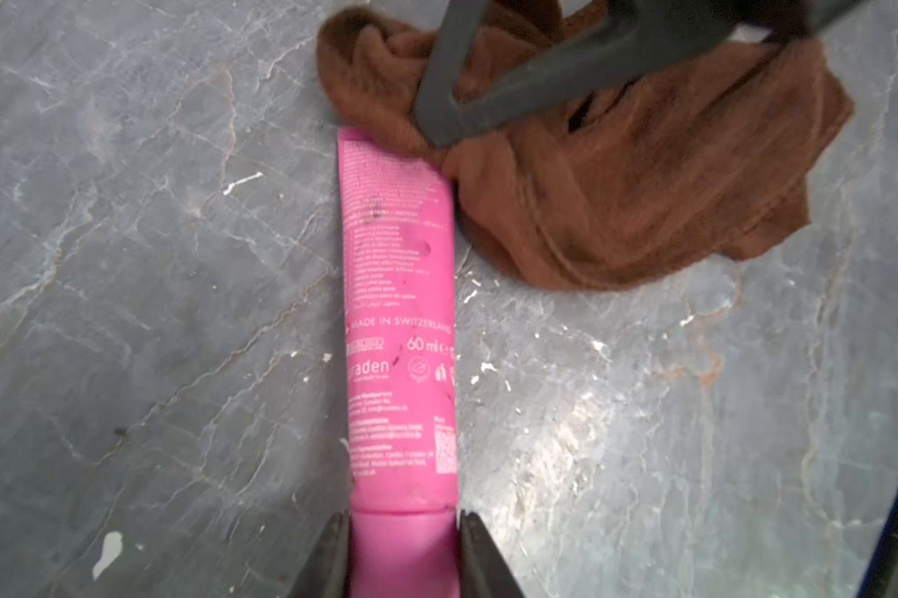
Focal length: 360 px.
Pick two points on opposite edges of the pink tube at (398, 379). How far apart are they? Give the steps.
Physical span ~ 2.9 cm
Edge pixels: (347, 381), (453, 378)
Apparent span = sqrt((453 - 347)**2 + (381 - 378)**2) = 106 px
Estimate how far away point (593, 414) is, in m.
0.13
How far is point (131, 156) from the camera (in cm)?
13.1
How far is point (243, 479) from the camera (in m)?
0.11
